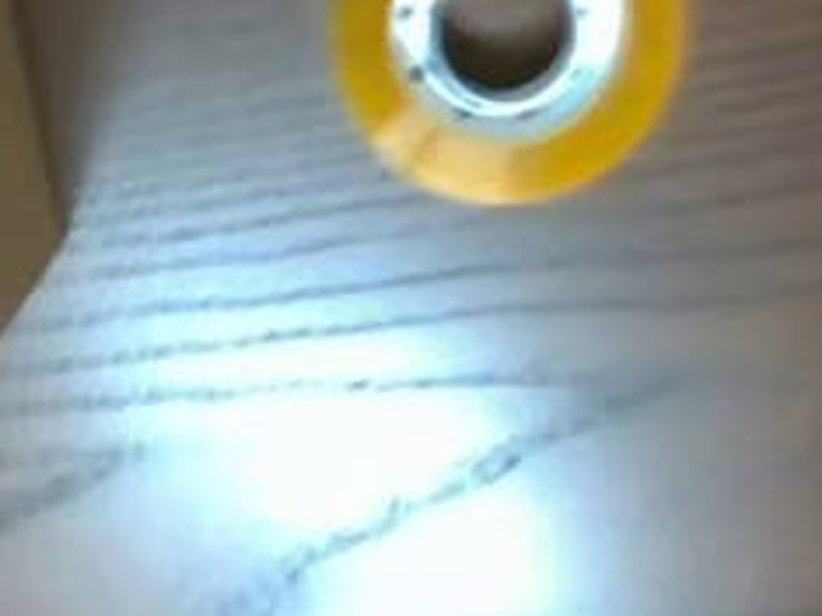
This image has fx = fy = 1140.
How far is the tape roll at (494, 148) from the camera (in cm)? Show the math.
True size ~ 5.6 cm
Edges: (334, 24), (683, 24)
Size in the image = 683 - 334 = 349 px
Distance from the camera = focal length * true size / size in the image = 1140 * 5.6 / 349 = 18.3 cm
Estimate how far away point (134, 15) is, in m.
0.196
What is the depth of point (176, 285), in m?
0.218
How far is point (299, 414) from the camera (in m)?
0.230
